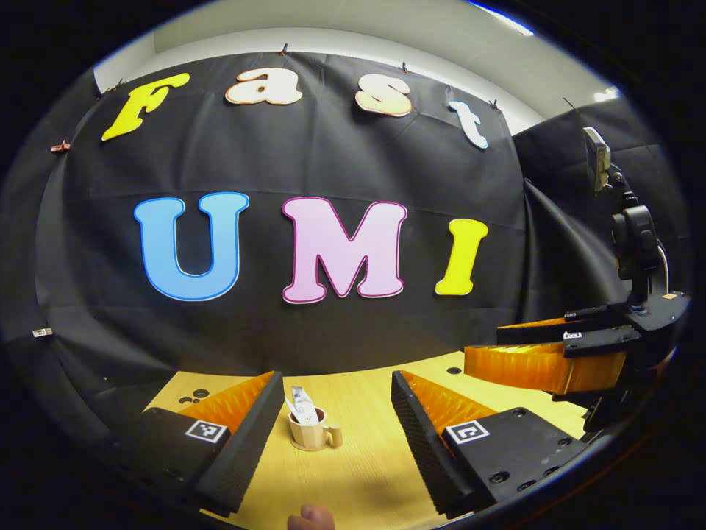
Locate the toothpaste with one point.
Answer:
[301,403]

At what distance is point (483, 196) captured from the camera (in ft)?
2.394

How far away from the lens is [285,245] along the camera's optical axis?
1.866 feet

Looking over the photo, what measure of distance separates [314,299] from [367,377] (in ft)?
1.221

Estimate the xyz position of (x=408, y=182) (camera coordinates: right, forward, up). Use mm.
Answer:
(168, 651, 277)

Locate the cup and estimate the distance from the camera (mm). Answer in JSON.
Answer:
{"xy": [312, 430], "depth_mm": 348}

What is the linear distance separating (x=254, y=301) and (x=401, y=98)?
34.29 inches

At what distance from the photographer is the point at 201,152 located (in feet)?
1.521

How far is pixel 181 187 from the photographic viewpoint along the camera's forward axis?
18.09 inches

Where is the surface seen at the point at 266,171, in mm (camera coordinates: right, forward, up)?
(-218, 531, 273)

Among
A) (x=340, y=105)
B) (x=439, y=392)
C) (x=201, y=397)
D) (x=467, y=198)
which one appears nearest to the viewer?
(x=439, y=392)

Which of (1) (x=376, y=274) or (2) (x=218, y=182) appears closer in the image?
(2) (x=218, y=182)

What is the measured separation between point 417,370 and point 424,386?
0.726 m

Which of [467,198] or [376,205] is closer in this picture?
[376,205]

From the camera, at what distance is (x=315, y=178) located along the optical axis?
572 mm

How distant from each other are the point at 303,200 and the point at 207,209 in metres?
0.251

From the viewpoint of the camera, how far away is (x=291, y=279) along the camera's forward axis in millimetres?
587

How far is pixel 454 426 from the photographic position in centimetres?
6.4

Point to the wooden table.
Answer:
(369, 471)

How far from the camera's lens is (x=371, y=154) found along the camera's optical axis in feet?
1.996
